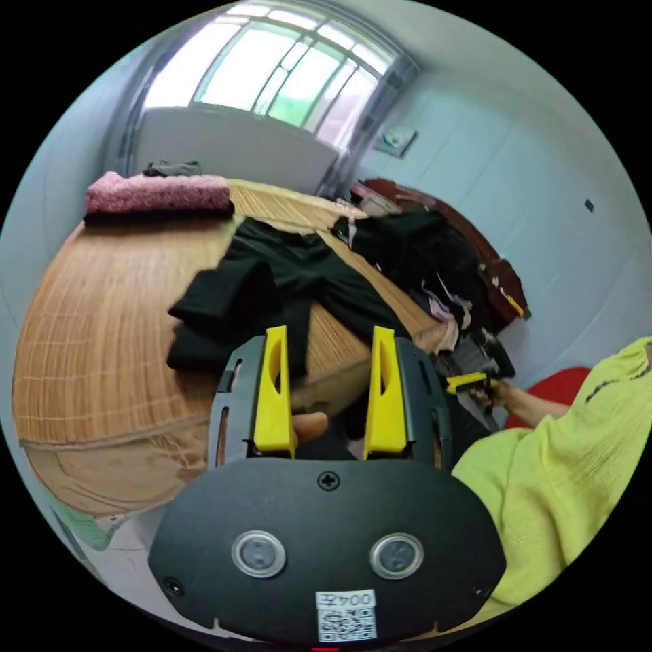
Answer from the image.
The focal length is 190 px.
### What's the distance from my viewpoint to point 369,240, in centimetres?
99.0 cm

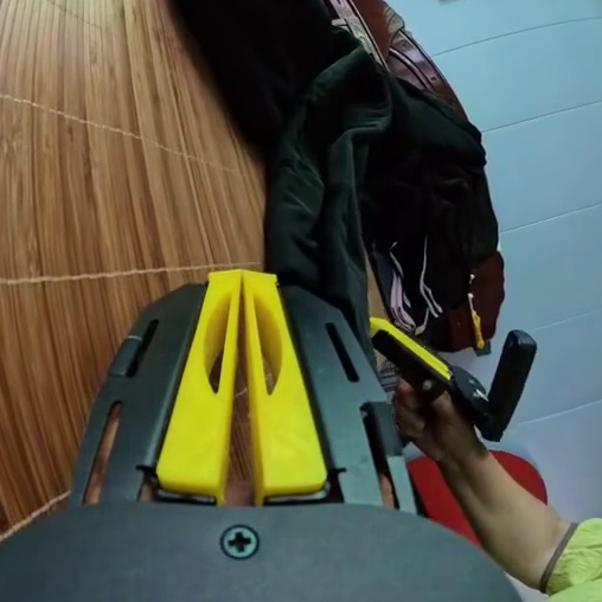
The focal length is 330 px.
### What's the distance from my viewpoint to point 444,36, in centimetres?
164.6 cm

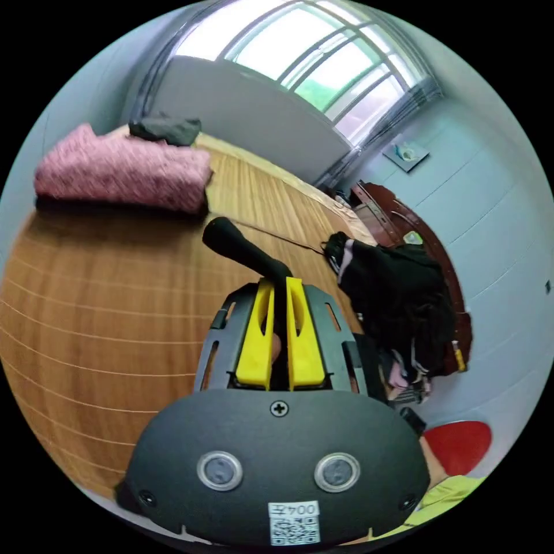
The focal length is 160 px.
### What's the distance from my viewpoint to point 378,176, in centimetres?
172.3 cm

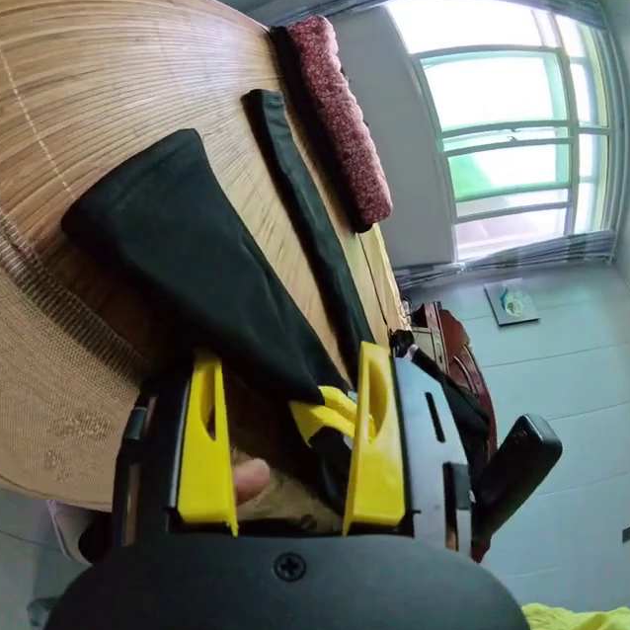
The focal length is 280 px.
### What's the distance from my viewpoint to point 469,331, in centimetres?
259.1 cm

